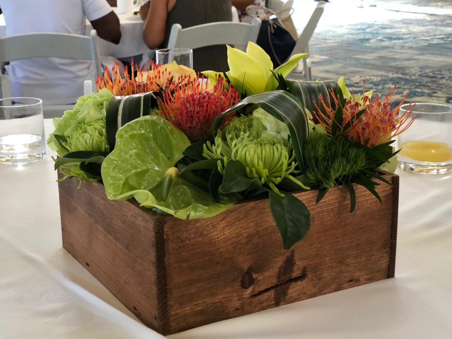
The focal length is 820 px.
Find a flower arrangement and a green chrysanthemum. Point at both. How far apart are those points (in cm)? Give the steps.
Flower arrangement: pixel (227, 137), depth ≈ 85.0 cm
Green chrysanthemum: pixel (256, 149), depth ≈ 83.2 cm
Offset in the image plane ≈ 3.2 cm
Depth offset = 85.0 − 83.2 = 1.8 cm
Distance = √(offset in the image plane² + depth offset²) = √(3.2² + 1.8²) = 3.7 cm
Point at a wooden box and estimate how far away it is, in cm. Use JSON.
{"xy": [227, 252], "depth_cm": 87.9}
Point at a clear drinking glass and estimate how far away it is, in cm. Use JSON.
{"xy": [175, 56], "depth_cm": 162.7}
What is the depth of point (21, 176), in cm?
136.0
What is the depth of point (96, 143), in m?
0.911
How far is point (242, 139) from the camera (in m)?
0.846
